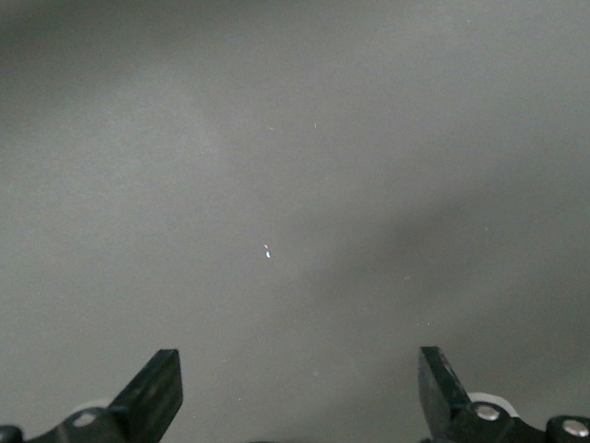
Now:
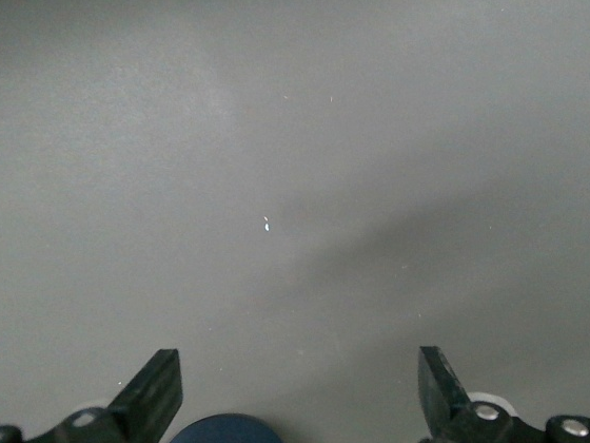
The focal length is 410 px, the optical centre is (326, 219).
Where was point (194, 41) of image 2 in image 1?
[179, 88]
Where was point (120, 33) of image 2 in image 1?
[110, 89]
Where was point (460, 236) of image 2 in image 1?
[458, 241]
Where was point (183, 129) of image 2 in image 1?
[178, 170]
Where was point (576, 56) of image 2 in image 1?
[546, 54]
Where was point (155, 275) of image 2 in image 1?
[166, 313]
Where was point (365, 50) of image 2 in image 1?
[341, 75]
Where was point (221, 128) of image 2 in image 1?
[214, 165]
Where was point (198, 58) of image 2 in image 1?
[185, 103]
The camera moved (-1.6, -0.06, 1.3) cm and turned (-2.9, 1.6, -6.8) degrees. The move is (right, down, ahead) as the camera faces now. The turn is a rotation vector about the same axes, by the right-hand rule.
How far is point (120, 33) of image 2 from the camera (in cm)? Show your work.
Match in image 1: (110, 89)
Lens distortion: small
Without the rotation = (110, 89) rotated by (2.9, -1.6, 6.8) degrees = (110, 37)
Shift in x = 110 − 120 = -10 px
Pixels from centre = 110 − 326 = -216 px
Depth = (focal length × move right − pixels from centre × move ahead) ÷ shift = (410 × (-1.6) − (-216) × 1.3) ÷ (-10) = (-656 − (-280.8)) ÷ (-10) = -375.2 ÷ (-10) = 37.5 cm
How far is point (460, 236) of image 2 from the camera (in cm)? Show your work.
Match in image 1: (458, 241)
Lens distortion: small
Without the rotation = (458, 241) rotated by (2.9, -1.6, 6.8) degrees = (443, 235)
Shift in x = 443 − 460 = -17 px
Pixels from centre = 443 − 326 = 117 px
Depth = (focal length × move right − pixels from centre × move ahead) ÷ shift = (410 × (-1.6) − 117 × 1.3) ÷ (-17) = (-656 − 152.1) ÷ (-17) = -808.1 ÷ (-17) = 47.5 cm
